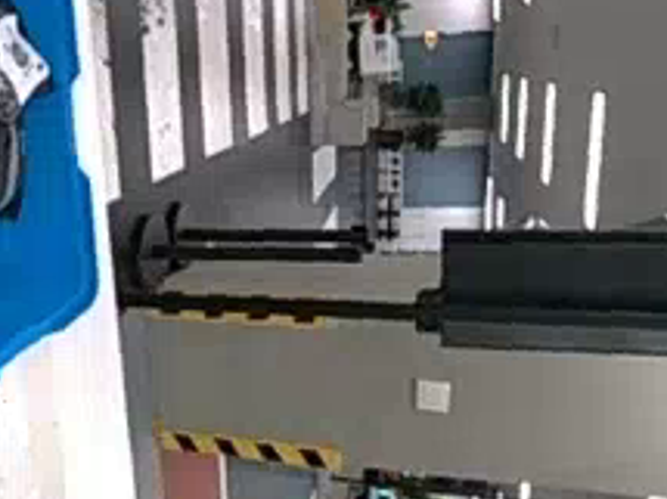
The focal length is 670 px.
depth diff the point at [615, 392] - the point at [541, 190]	-5.69m
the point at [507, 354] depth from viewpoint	2.64m
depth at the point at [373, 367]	2.72m
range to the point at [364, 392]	2.75m
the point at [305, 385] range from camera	2.77m
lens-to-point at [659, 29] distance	4.98m
